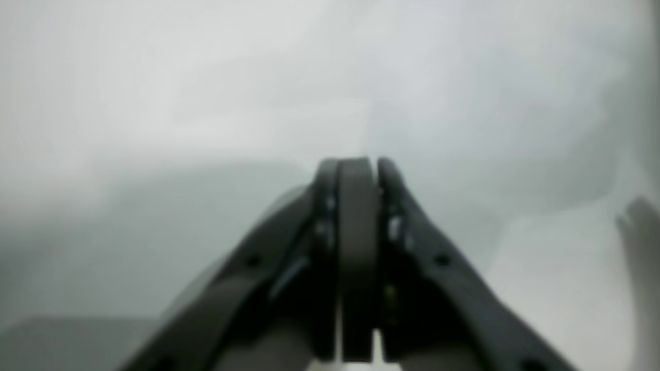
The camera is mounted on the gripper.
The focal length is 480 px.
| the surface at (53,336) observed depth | 6 inches |
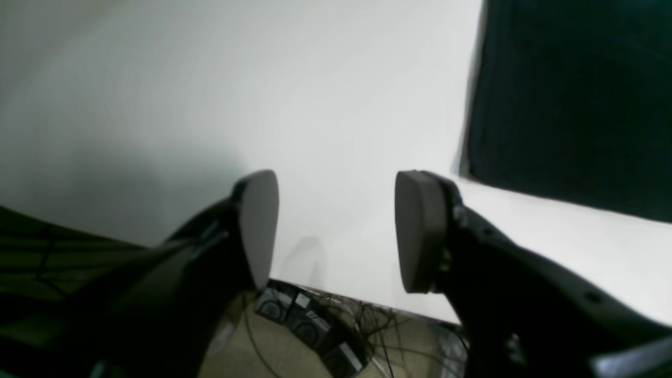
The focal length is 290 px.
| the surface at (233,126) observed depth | 9 inches |
